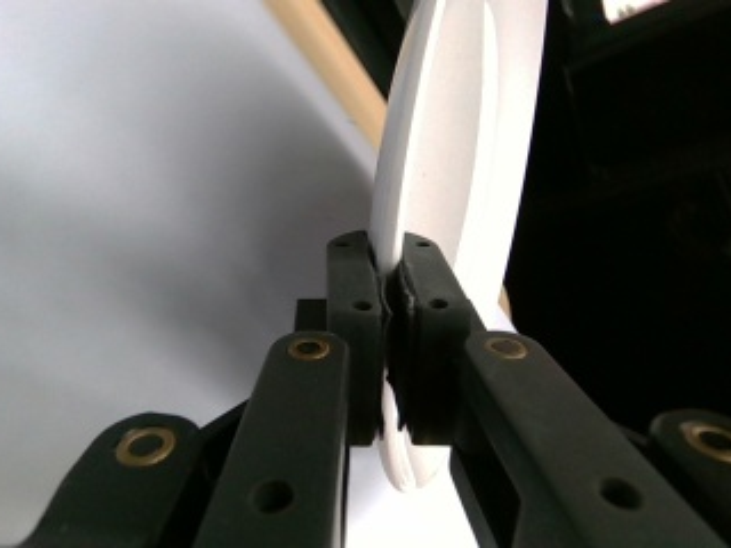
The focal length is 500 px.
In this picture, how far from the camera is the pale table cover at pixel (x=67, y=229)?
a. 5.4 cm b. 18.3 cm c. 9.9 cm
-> c. 9.9 cm
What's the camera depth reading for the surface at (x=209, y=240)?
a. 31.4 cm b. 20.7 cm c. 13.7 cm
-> c. 13.7 cm
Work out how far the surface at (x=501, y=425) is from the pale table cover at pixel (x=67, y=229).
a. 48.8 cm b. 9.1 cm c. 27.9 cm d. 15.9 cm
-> b. 9.1 cm
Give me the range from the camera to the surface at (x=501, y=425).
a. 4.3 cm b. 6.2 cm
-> b. 6.2 cm
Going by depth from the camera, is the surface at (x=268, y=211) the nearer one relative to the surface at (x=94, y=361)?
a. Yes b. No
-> b. No
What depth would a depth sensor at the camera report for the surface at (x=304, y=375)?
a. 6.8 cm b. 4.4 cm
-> a. 6.8 cm
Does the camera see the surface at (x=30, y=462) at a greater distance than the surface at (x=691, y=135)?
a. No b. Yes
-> a. No
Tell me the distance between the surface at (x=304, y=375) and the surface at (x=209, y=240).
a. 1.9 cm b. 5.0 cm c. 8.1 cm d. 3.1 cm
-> c. 8.1 cm
